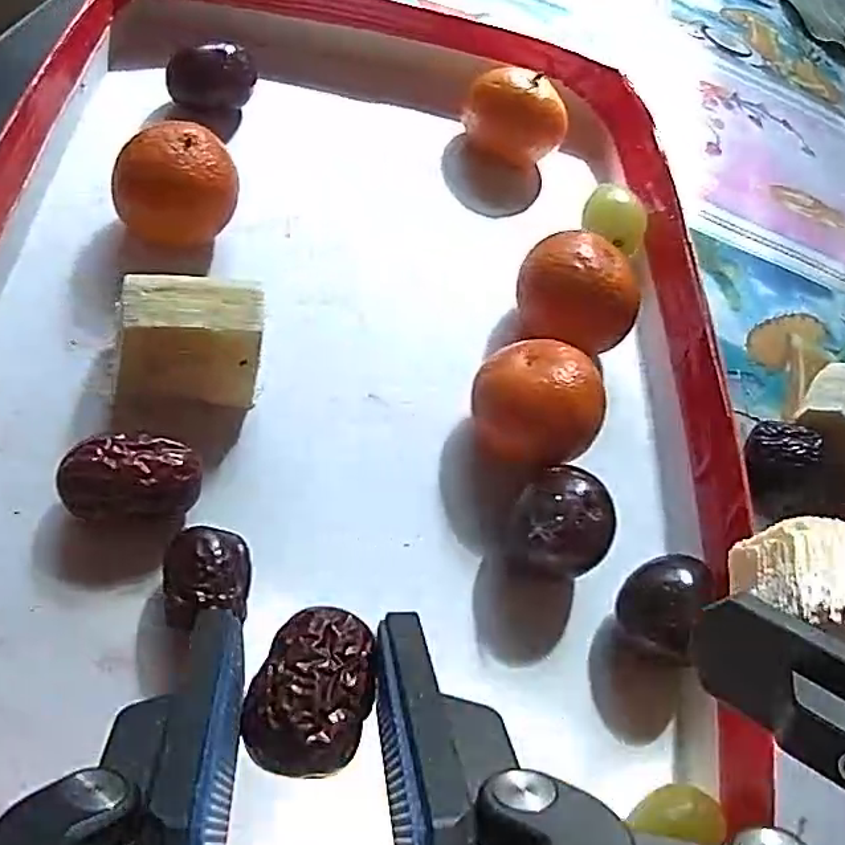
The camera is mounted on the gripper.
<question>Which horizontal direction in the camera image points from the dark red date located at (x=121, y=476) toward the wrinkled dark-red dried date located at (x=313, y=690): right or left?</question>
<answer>right</answer>
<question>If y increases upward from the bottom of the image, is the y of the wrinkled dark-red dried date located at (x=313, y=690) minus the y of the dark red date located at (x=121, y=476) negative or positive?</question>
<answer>negative</answer>
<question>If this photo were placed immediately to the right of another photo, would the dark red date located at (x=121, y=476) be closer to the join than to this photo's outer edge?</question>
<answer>yes</answer>
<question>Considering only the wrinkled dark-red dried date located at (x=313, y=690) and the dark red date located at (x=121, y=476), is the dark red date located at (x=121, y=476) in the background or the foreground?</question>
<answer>the background</answer>
